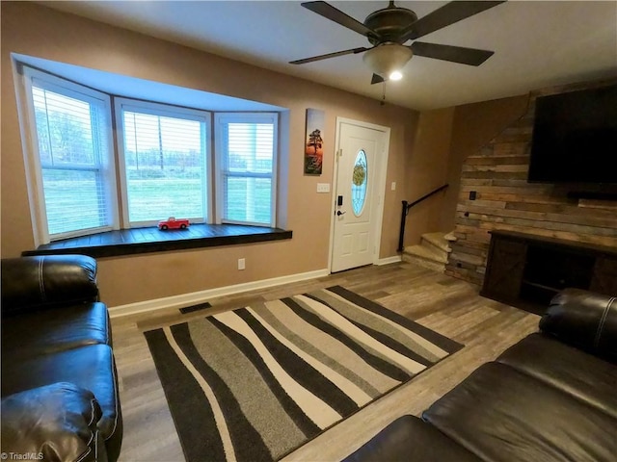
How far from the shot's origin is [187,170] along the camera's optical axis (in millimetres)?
3391

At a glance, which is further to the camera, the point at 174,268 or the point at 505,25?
the point at 174,268

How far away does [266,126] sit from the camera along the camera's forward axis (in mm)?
3438

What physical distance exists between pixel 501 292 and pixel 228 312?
2961 millimetres

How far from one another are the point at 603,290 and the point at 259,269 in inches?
129

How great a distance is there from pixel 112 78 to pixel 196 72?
658mm

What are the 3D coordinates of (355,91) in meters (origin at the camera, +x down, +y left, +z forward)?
(-1.72, -0.58, 3.61)

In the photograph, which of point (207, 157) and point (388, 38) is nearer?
point (388, 38)

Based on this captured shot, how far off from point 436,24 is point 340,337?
2.16 metres

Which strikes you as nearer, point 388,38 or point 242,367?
point 388,38

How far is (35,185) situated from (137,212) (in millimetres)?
981

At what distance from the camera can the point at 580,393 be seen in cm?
120

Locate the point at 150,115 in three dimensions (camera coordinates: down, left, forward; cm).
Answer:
(-122, 166, 307)

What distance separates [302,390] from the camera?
1814mm

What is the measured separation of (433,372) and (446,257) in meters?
2.48

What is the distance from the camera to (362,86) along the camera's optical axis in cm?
337

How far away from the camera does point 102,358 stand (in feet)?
4.30

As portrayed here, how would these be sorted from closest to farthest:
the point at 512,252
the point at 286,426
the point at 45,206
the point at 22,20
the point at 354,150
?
the point at 286,426 < the point at 22,20 < the point at 45,206 < the point at 512,252 < the point at 354,150

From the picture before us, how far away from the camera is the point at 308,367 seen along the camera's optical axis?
202 centimetres

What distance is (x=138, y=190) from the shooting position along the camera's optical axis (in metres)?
3.10

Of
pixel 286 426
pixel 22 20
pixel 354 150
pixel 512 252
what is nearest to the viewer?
pixel 286 426

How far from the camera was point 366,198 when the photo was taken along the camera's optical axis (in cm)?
416

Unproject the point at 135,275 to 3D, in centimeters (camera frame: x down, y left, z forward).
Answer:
(41, 158, 266)
